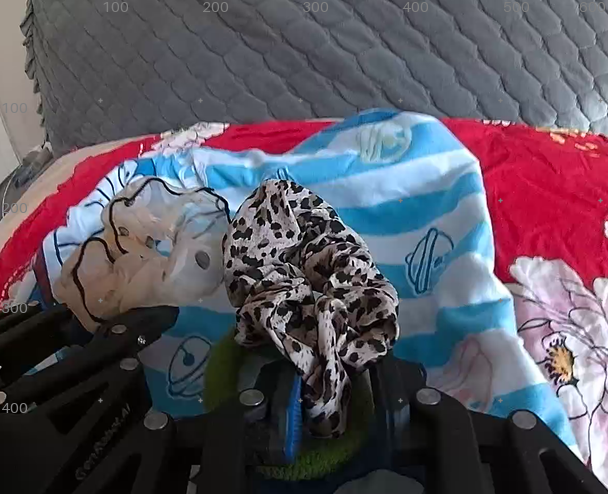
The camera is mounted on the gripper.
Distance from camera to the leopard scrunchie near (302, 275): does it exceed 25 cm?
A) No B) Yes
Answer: A) No
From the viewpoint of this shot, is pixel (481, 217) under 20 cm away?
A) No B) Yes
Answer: B) Yes
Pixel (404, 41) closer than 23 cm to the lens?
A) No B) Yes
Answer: A) No
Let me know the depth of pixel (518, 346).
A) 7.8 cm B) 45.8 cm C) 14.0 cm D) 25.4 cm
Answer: A) 7.8 cm
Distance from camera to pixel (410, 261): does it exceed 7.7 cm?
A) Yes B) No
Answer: A) Yes
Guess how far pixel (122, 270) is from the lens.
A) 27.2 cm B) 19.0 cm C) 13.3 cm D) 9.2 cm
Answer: C) 13.3 cm
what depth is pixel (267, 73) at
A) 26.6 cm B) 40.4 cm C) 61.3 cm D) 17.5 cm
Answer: B) 40.4 cm
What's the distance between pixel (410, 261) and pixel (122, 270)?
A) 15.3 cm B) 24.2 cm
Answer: A) 15.3 cm
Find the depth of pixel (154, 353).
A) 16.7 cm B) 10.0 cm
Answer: A) 16.7 cm
